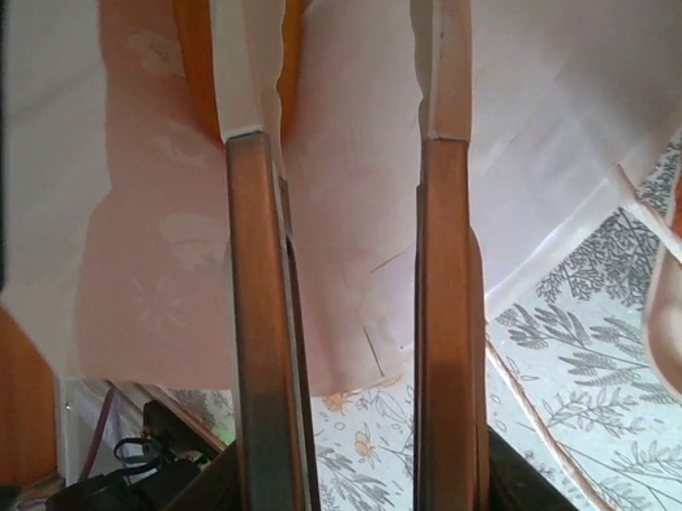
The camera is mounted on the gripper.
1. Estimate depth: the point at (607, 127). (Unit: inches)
8.0
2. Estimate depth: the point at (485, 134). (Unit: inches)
8.8
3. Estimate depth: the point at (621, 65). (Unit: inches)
7.7
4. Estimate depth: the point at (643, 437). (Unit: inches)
8.7
